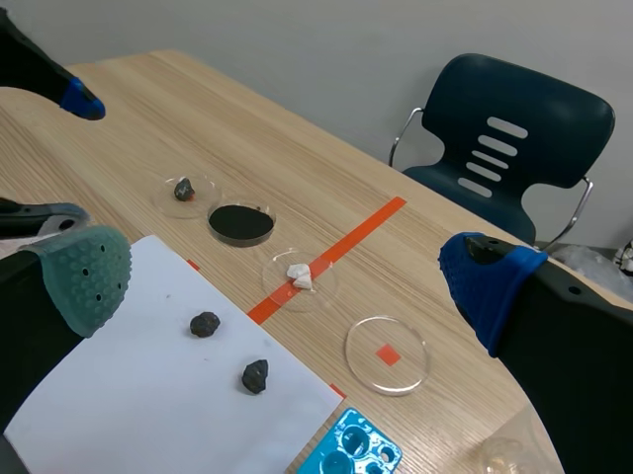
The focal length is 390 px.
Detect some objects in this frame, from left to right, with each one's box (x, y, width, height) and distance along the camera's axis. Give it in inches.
- white paper sheet: [6, 237, 335, 237]; 14.0 in
- clear petri dish: [153, 174, 69, 45]; 21.5 in
- dark rock: [174, 178, 21, 23]; 20.4 in
- dark rock: [190, 312, 31, 26]; 15.0 in
- petri dish with black powder: [208, 198, 68, 50]; 20.1 in
- dark rock: [241, 359, 28, 35]; 13.9 in
- clear petri dish: [262, 248, 76, 64]; 18.4 in
- white stone: [287, 264, 24, 15]; 18.0 in
- white stone: [293, 274, 20, 16]; 17.7 in
- blue plastic tray: [298, 409, 105, 65]; 10.7 in
- clear petri dish: [344, 315, 86, 81]; 16.2 in
- dark blue chair: [389, 53, 226, 194]; 41.9 in
- clear plastic cup: [481, 405, 83, 69]; 14.3 in

